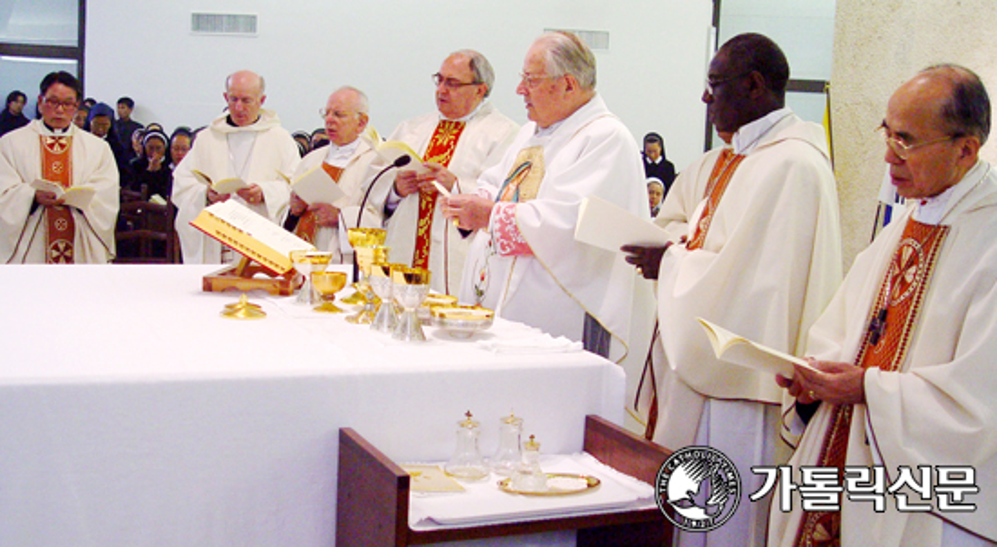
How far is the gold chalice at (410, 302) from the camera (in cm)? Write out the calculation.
Opposite edges: (411, 268), (407, 341)
Real size parallel to the image plane ≈ 17.7 cm
Size in pixels = √((411 − 407)² + (341 − 268)²) = 73 px
Focal length ≈ 940 px
Depth = focal length × real size / size in pixels = 940 × 17.7 / 73 = 227.9 cm
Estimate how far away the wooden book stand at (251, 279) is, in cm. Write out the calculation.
Opposite edges: (202, 277), (301, 282)
Real size parallel to the image plane ≈ 32.0 cm
Size in pixels = √((301 − 202)² + (282 − 277)²) = 99 px
Depth = focal length × real size / size in pixels = 940 × 32.0 / 99 = 303.8 cm
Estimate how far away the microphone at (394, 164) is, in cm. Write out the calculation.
Opposite edges: (410, 156), (355, 227)
Real size parallel to the image plane ≈ 38.2 cm
Size in pixels = √((410 − 355)² + (227 − 156)²) = 90 px
Depth = focal length × real size / size in pixels = 940 × 38.2 / 90 = 399.0 cm
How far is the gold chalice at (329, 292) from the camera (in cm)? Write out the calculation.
Opposite edges: (329, 271), (329, 313)
Real size parallel to the image plane ≈ 12.1 cm
Size in pixels = 313 − 271 = 42 px
Depth = focal length × real size / size in pixels = 940 × 12.1 / 42 = 270.8 cm
